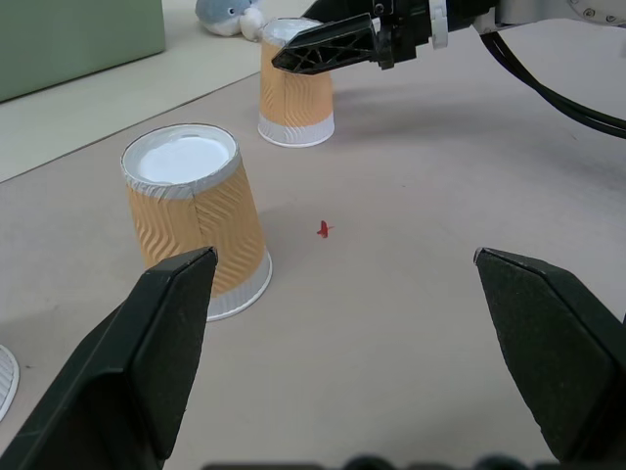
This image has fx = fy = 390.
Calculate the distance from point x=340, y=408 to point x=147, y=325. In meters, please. Roughly 0.130 meters.
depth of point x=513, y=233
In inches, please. Roughly 10.0 inches.
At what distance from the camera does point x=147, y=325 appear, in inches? Roughly 2.5 inches.
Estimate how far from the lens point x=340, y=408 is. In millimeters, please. Roughly 172 millimeters.
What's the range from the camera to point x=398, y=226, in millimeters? Roughly 258 millimeters.
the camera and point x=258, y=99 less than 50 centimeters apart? Yep.
